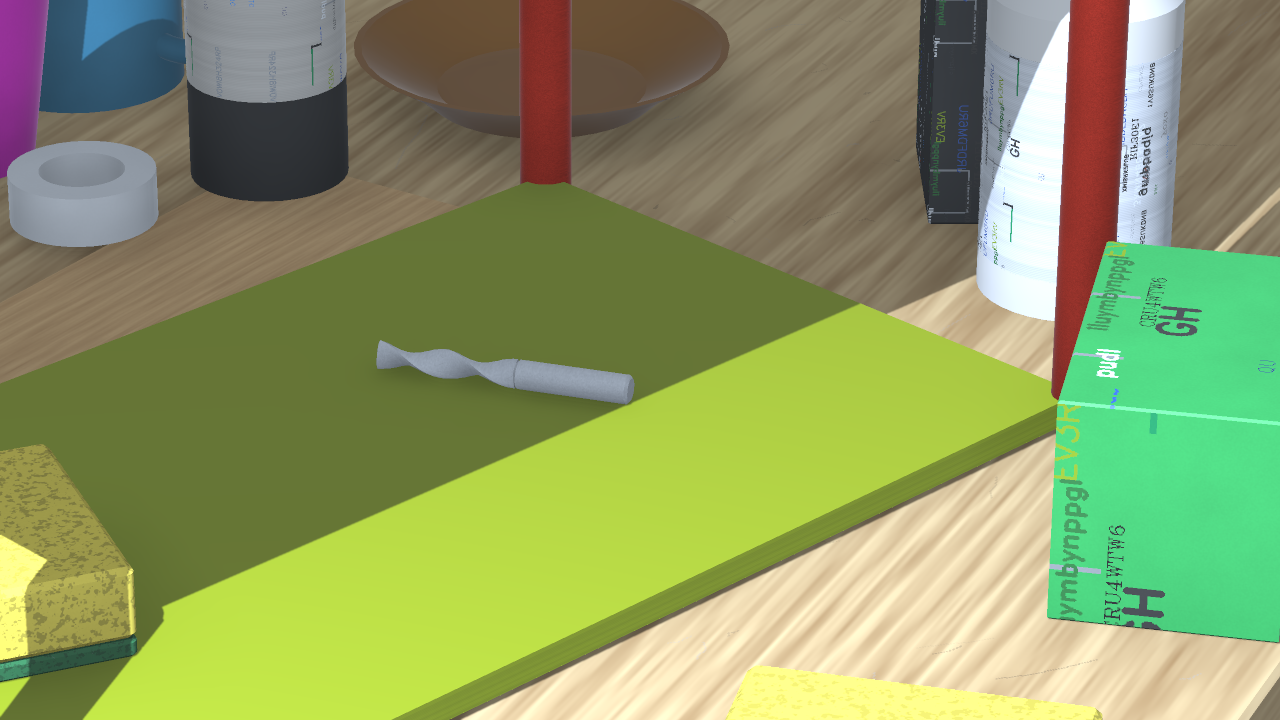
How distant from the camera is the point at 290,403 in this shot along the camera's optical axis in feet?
5.038

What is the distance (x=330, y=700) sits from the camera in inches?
53.38

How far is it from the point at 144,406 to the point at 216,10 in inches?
8.19

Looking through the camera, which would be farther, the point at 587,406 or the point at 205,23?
the point at 205,23

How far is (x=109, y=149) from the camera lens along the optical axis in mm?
1707

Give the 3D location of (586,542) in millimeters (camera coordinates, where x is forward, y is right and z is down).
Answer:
(1447, -17, 58)

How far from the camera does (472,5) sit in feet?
6.090

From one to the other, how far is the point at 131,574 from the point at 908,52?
1.923 ft

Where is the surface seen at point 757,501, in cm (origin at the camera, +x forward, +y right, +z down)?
(147.3, 3.8, 4.6)

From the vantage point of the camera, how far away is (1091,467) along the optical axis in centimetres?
140.2

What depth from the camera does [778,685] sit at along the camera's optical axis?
4.327ft

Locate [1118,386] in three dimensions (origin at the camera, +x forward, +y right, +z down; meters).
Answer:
(1.404, 0.147, 0.008)

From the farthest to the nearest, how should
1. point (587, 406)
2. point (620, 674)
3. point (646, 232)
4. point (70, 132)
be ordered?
point (70, 132) > point (646, 232) > point (587, 406) > point (620, 674)

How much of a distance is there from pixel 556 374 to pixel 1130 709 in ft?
0.847

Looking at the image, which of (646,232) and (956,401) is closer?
(956,401)

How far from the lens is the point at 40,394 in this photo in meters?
1.541

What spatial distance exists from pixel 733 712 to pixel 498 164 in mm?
486

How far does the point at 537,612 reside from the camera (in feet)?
4.611

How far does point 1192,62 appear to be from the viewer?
1848 millimetres

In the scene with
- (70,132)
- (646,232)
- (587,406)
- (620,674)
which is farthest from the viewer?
(70,132)

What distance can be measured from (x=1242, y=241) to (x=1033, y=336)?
118 millimetres

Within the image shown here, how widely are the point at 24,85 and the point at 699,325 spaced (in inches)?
11.80

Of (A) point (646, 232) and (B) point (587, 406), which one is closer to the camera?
(B) point (587, 406)
